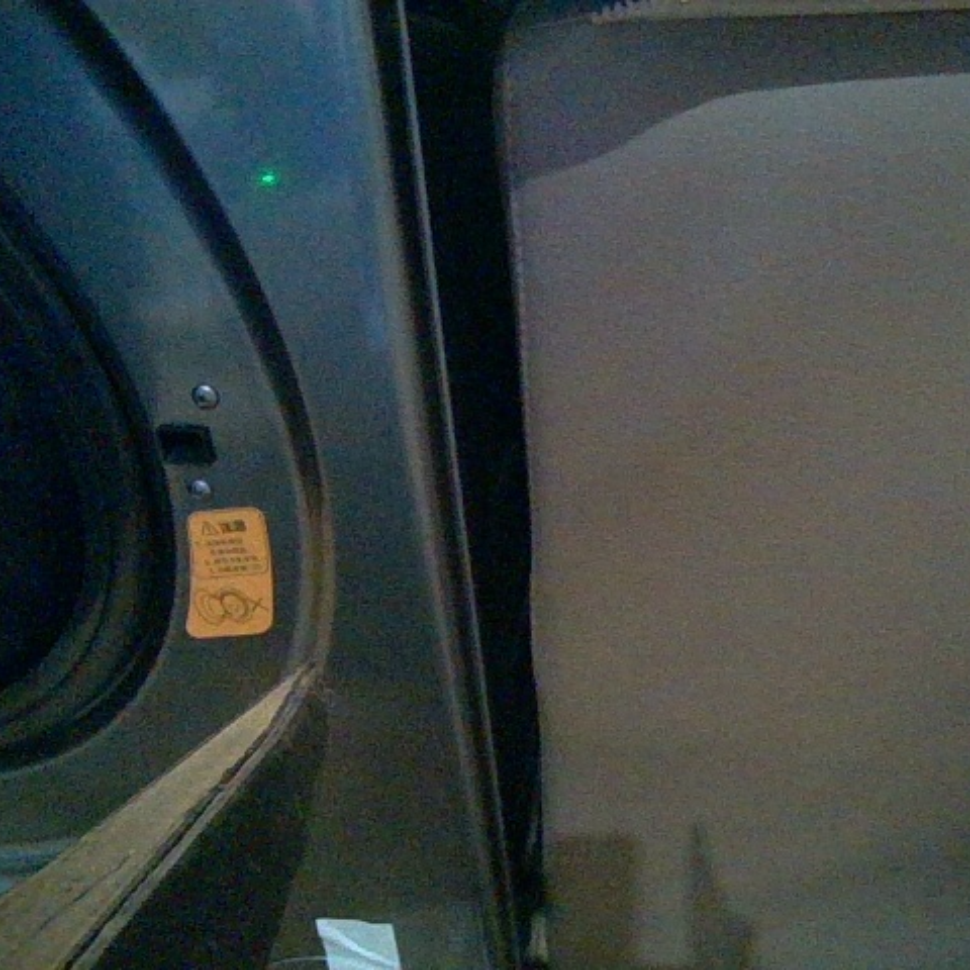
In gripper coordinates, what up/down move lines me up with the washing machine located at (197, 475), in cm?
down: 6.5 centimetres
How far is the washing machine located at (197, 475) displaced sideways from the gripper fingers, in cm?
left: 14.1 centimetres
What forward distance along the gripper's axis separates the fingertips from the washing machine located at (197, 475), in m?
about 0.170 metres
